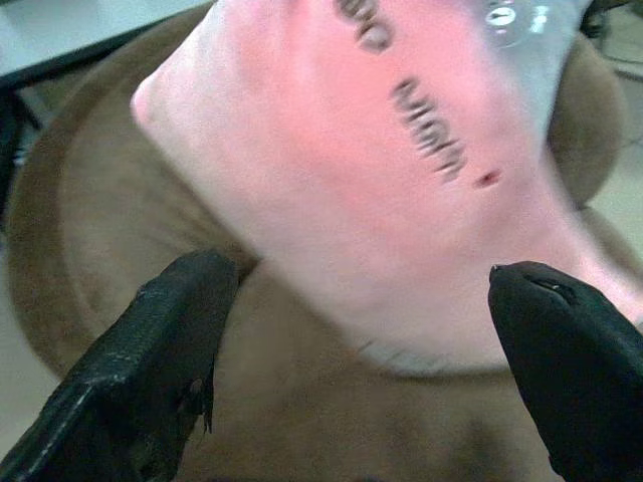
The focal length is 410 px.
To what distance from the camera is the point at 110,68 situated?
1.876ft

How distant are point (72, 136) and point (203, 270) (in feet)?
1.81

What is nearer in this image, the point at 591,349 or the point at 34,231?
the point at 591,349

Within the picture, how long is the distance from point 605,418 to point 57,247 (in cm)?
53.2

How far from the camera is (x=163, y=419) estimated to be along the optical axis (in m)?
0.07

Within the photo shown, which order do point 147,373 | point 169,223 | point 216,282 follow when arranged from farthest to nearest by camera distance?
point 169,223
point 216,282
point 147,373

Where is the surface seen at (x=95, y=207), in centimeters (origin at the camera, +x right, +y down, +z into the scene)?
(-28.4, -3.8, 49.9)

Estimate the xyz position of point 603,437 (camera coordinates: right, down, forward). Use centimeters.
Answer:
(4.4, 3.2, 6.6)

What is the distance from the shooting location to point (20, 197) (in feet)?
1.60

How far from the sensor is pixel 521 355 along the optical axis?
3.43 inches

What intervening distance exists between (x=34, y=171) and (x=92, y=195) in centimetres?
7.8

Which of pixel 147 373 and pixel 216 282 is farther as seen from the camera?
pixel 216 282

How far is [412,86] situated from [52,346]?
45.9cm

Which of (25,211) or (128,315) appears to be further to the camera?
(25,211)

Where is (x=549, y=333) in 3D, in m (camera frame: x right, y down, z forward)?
(0.042, 0.018, 0.078)

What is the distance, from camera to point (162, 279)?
0.258 ft

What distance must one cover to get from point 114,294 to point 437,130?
416 mm

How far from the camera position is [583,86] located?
22.61 inches

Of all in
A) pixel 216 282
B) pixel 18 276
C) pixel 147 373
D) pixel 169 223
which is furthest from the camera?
pixel 169 223

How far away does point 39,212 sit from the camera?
1.565 ft

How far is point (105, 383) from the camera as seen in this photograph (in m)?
0.06

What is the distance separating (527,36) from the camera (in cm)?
46.8

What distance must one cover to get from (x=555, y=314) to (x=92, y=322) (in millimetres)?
496
